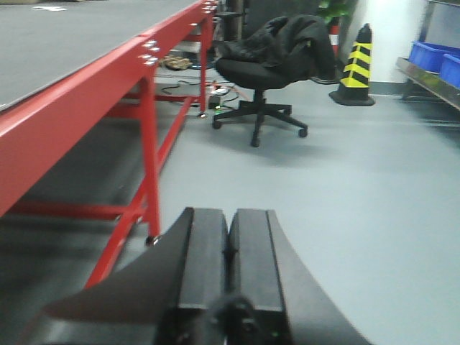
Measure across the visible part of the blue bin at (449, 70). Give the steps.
Physical size ≈ 19.9 cm
Opposite edges: (449, 54), (449, 83)
Apparent size = 83 − 54 = 29 px
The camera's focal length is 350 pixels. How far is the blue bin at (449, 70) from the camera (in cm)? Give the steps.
Depth = focal length × physical size / apparent size = 350 × 19.9 / 29 = 240.2 cm
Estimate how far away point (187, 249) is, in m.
0.10
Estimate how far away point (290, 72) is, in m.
1.96
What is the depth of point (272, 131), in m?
2.40
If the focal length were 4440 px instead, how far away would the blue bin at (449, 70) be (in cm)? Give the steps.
Depth = focal length × physical size / apparent size = 4440 × 19.9 / 29 = 3046.8 cm
